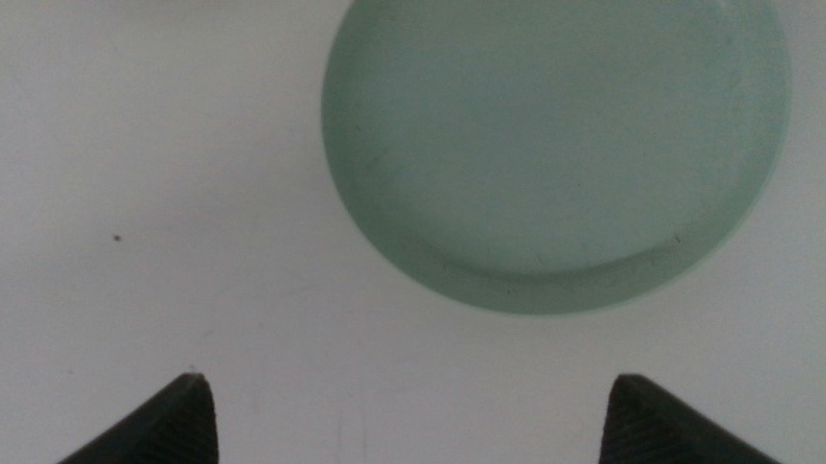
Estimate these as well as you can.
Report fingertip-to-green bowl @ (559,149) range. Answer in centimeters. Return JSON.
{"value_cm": 18.8}
